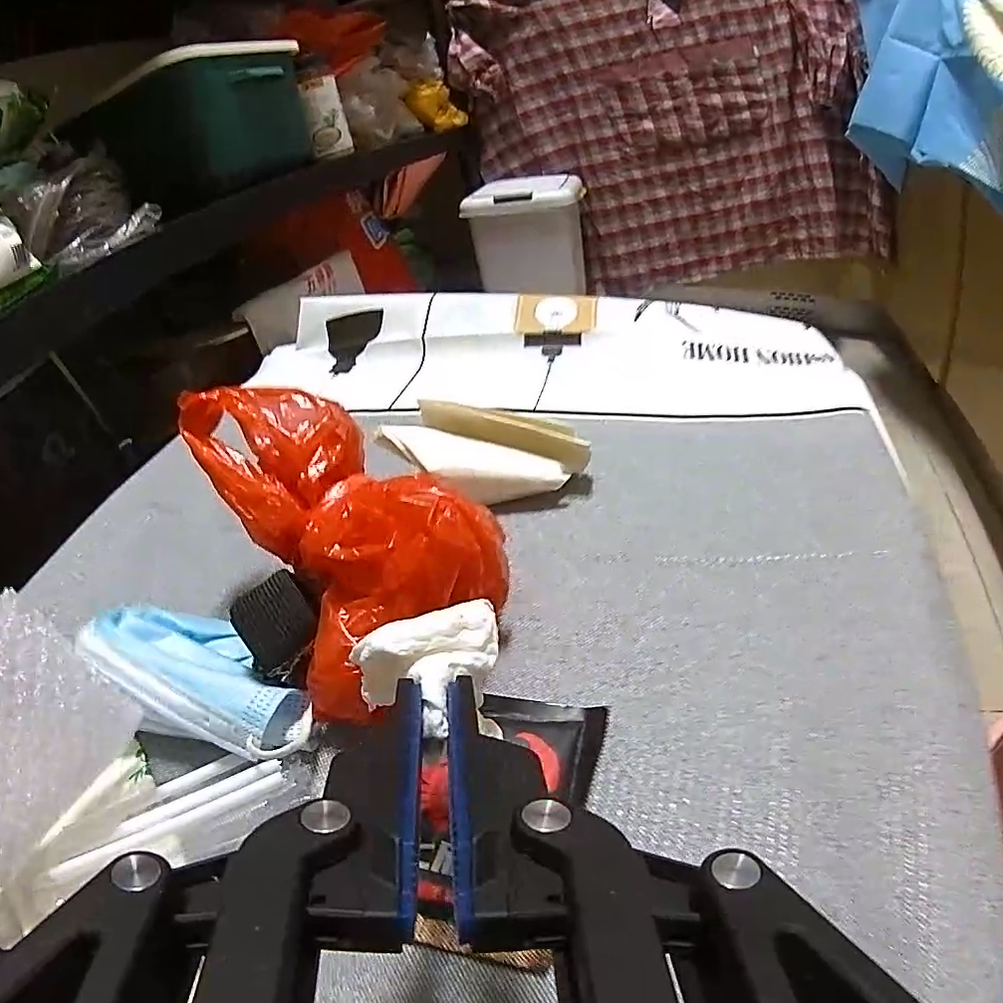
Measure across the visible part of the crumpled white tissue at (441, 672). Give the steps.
True size ≈ 3.3 cm
Edges: (361, 695), (497, 657)
Size in the image = √((497 - 361)² + (695 - 657)²) = 141 px
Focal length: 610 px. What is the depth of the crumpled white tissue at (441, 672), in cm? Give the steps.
Depth = focal length × true size / size in the image = 610 × 3.3 / 141 = 14.3 cm
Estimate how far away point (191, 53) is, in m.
0.395
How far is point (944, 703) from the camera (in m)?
0.148
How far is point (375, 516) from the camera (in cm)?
19.8
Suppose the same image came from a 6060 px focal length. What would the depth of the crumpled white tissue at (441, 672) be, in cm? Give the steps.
Depth = focal length × true size / size in the image = 6060 × 3.3 / 141 = 141.8 cm
